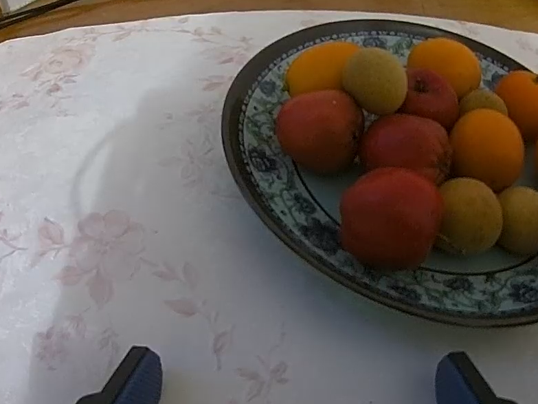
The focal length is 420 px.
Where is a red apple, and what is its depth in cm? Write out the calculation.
Location: (391, 211)
Endpoints: (391, 167), (391, 269)
Apparent size = 269 - 167 = 102 px
Real size ≈ 3.0 cm
Depth = focal length * real size / apparent size = 420 * 3.0 / 102 = 12.4 cm
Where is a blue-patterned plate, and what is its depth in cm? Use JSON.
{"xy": [487, 289], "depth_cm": 13.1}
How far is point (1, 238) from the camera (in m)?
0.142
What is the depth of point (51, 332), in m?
0.123
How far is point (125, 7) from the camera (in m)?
0.279
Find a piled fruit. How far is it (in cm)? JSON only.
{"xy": [442, 152], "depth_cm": 13.4}
